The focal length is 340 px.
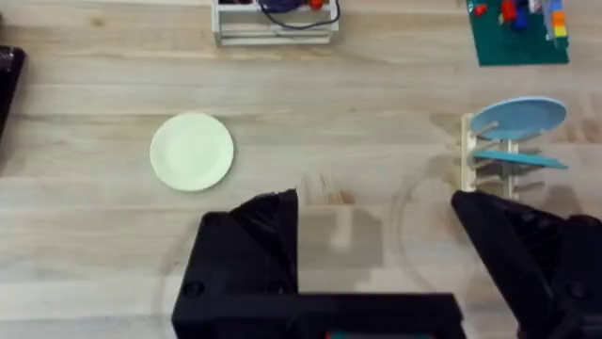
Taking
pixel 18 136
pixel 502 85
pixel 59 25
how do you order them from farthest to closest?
pixel 502 85 > pixel 59 25 > pixel 18 136

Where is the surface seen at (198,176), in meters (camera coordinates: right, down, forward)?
(-0.140, 0.005, 0.485)

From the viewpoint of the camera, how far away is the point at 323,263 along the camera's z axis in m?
0.477

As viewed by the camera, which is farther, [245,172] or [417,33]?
[417,33]

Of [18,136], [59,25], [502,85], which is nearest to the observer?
[18,136]

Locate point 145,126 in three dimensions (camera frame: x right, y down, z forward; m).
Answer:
(-0.220, -0.067, 0.492)

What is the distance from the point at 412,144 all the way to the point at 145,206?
399mm

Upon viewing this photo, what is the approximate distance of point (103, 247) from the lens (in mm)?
456

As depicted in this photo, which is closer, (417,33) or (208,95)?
(208,95)

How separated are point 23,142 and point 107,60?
161 mm

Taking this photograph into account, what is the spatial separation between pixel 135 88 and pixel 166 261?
0.252 meters

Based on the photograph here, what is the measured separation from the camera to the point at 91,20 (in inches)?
20.34

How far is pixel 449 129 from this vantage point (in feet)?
1.753

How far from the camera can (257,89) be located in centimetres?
51.9

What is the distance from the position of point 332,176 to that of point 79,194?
1.151ft

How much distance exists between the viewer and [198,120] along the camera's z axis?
49.9 centimetres

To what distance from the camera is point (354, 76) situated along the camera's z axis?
53.8 centimetres

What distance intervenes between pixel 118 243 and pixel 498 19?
0.688 metres

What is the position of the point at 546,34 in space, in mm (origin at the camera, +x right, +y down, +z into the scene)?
(420, -235, 580)

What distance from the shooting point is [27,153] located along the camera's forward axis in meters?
0.470

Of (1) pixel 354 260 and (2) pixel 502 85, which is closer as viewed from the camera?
(1) pixel 354 260

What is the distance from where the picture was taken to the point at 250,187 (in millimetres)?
489

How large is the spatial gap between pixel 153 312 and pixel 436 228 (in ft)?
1.338
